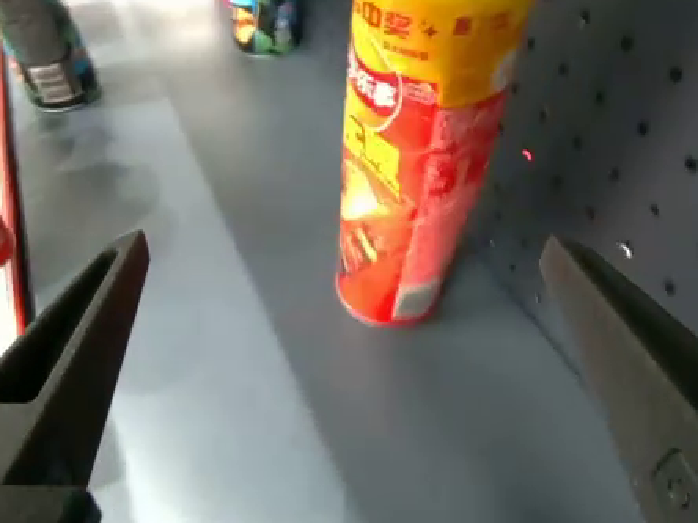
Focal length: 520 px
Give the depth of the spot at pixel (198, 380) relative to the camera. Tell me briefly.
Depth: 30.5cm.
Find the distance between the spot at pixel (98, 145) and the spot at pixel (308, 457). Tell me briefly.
About 31.3cm.
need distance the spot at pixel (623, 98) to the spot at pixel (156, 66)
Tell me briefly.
Around 41.8cm, point to point.
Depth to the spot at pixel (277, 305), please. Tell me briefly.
About 33.8cm.
